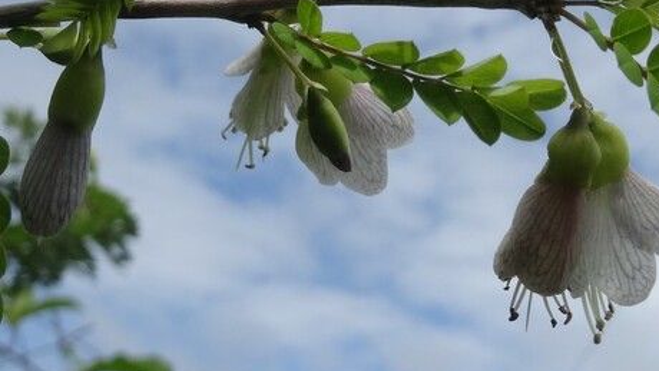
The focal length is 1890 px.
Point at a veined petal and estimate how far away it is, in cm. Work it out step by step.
Location: (542, 238)
Edges: (526, 287), (559, 184)
Apparent size = √((559 − 526)² + (287 − 184)²) = 108 px
Real size ≈ 2.2 cm
Distance = focal length × real size ÷ apparent size = 1890 × 2.2 ÷ 108 = 38.5 cm
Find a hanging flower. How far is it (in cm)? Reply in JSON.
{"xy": [595, 232], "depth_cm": 38.1}
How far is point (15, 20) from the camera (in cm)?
34.6
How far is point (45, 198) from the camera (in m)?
0.35
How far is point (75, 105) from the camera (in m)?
0.36
